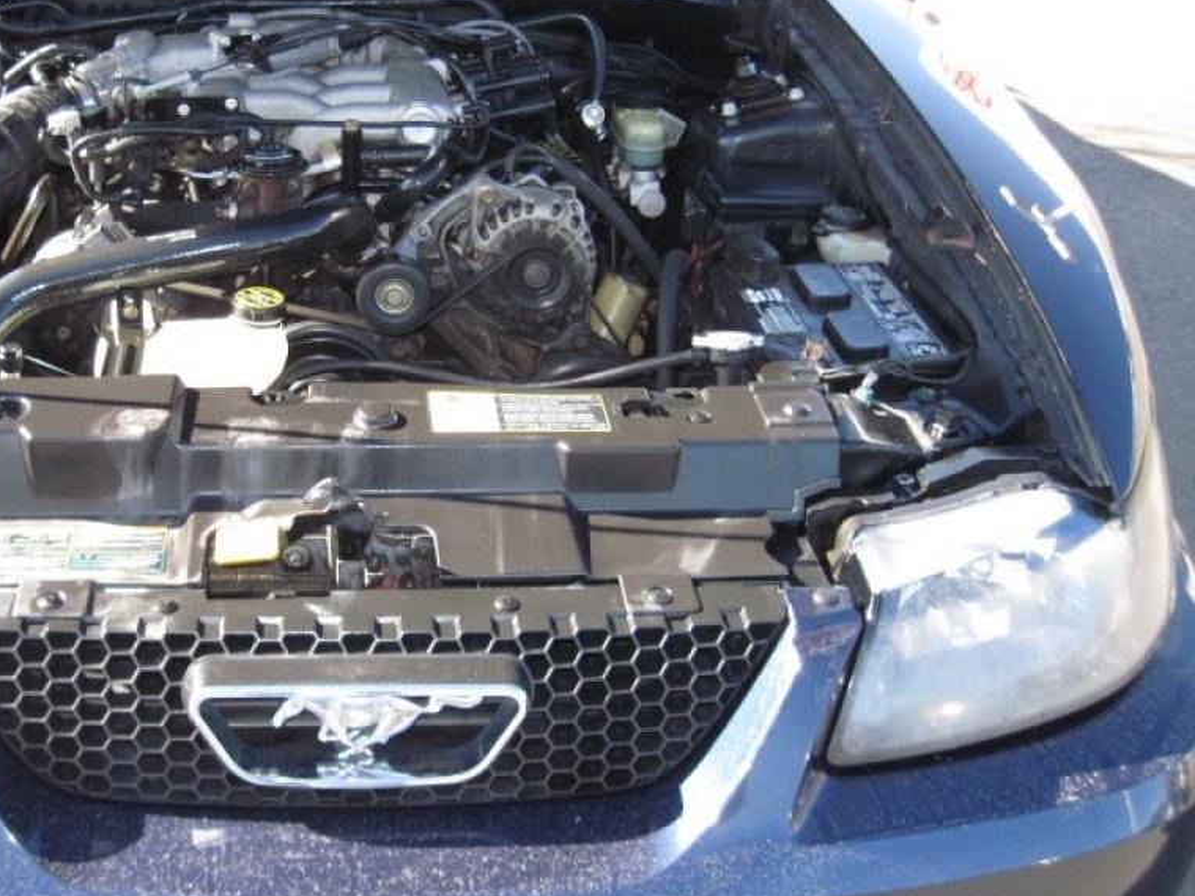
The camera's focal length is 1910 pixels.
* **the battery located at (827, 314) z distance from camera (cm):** 225
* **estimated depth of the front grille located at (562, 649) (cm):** 177
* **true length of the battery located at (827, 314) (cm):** 27
